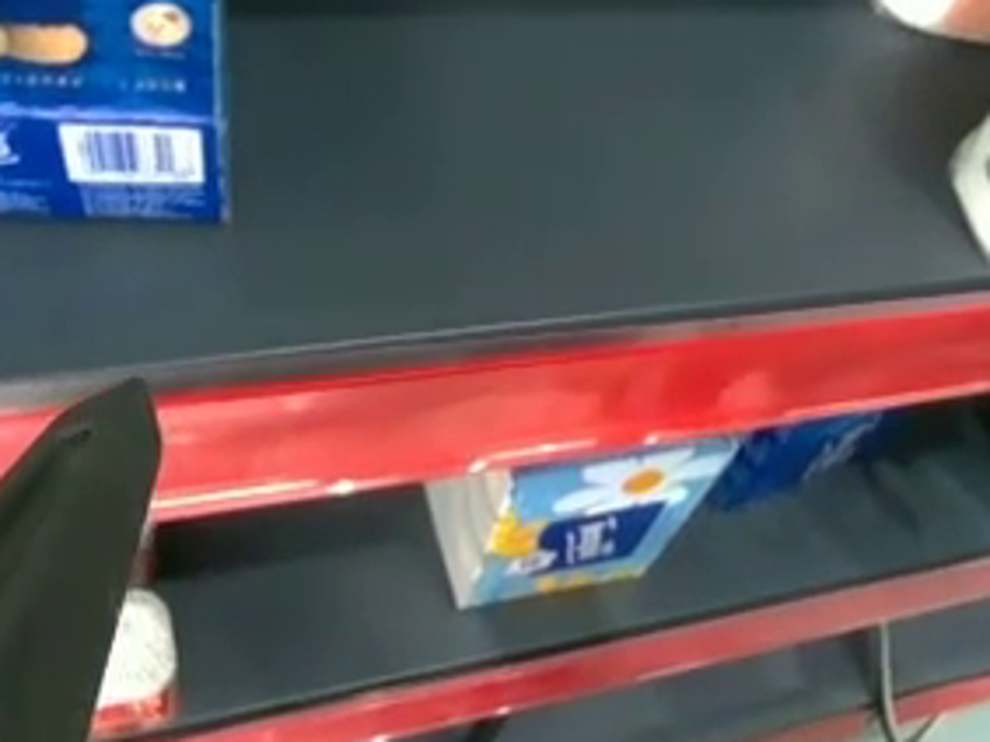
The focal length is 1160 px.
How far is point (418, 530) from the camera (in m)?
0.803
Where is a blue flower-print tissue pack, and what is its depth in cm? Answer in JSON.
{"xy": [557, 526], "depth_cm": 67.6}
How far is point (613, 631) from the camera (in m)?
0.800
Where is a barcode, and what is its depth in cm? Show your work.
Location: (113, 155)
Endpoints: (63, 153), (200, 157)
Span in the image = sqrt((200 - 63)^2 + (157 - 153)^2) = 137 px
Physical span ≈ 3.8 cm
Depth = focal length * physical span / span in the image = 1160 * 3.8 / 137 = 32.2 cm
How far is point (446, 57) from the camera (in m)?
0.426
